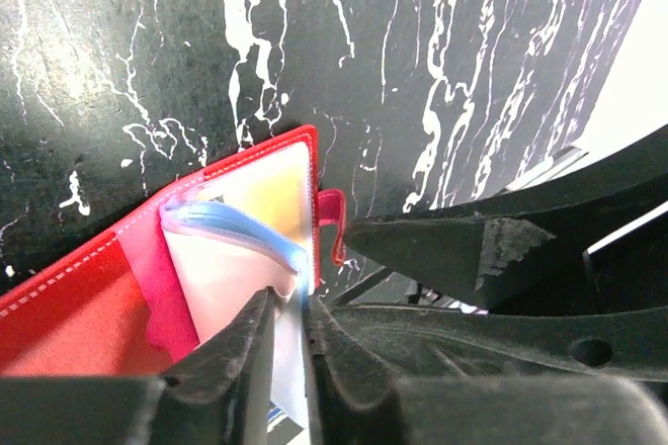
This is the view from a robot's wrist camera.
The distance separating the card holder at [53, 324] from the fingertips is 7.8 cm.
